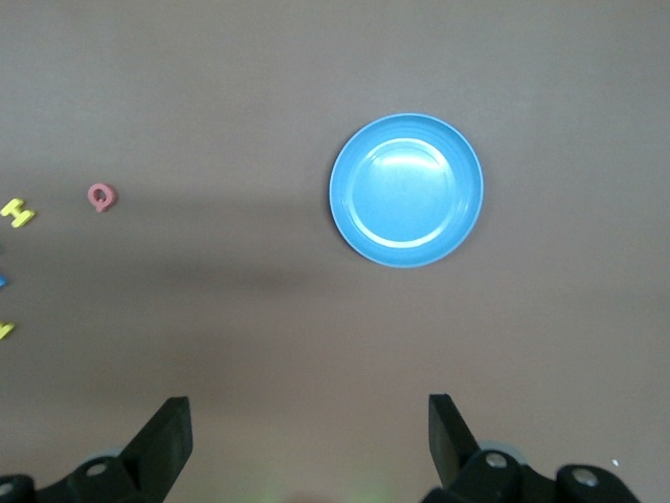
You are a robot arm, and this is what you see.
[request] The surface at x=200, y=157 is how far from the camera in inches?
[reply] Close to 21in.
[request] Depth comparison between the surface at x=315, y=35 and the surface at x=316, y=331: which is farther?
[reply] The surface at x=316, y=331 lies farther out.
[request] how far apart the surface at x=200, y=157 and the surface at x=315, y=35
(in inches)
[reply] ~8in
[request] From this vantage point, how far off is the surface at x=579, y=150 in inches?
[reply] It's about 21in away.
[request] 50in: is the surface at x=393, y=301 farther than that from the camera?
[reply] no
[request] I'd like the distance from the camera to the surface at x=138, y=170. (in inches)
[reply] It's about 21in away.
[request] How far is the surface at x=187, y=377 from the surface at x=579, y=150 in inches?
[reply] approx 25in
